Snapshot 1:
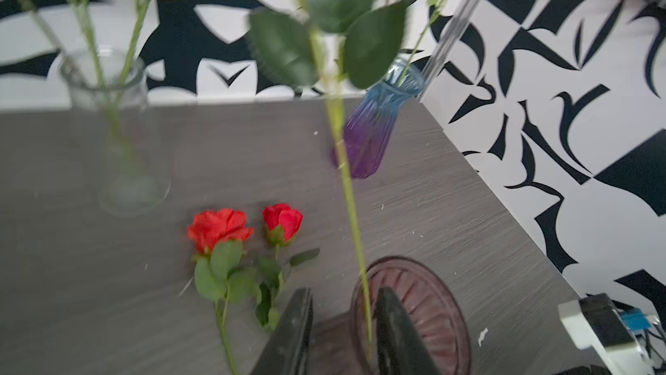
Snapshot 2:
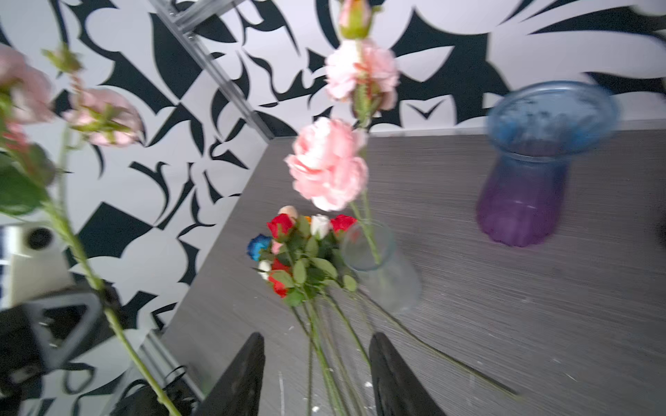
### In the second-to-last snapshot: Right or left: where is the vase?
left

